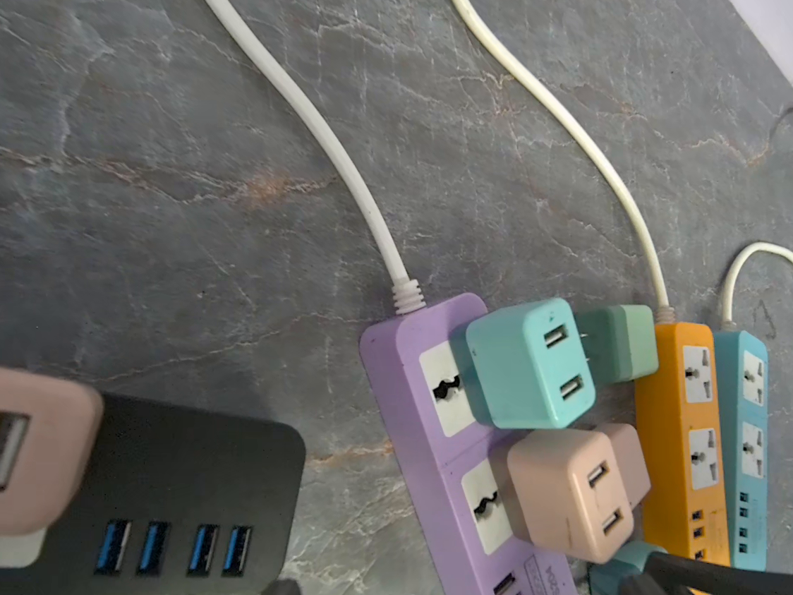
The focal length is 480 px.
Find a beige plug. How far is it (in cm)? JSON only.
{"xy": [576, 521], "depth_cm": 17.0}
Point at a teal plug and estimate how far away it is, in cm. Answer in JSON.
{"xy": [614, 327], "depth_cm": 26.7}
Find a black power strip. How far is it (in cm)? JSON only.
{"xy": [176, 521], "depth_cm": 13.4}
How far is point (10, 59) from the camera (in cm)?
14.6
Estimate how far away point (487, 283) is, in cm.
25.1
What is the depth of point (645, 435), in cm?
30.9
